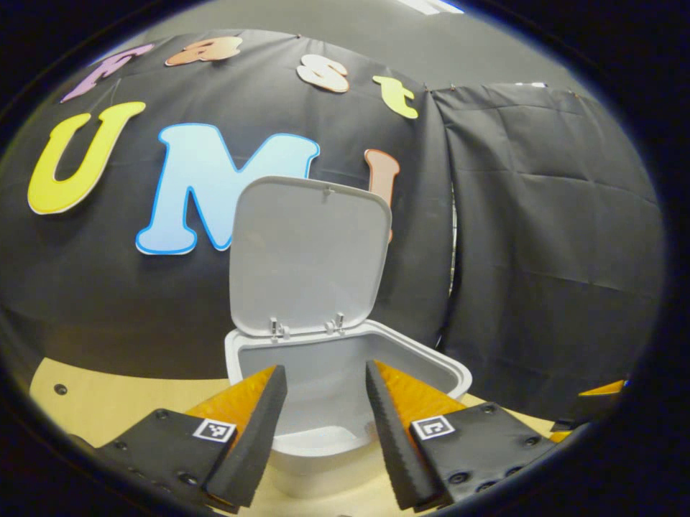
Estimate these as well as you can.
- viewer distance to the spot at pixel column 267, row 217 (cm): 25.0
- the spot at pixel column 322, row 238 distance from viewpoint (cm): 29.2
- the garbage bin at column 438, row 367 depth (cm): 20.8
- distance between the garbage bin at column 438, row 367 and the spot at pixel column 322, row 238 (cm): 22.4
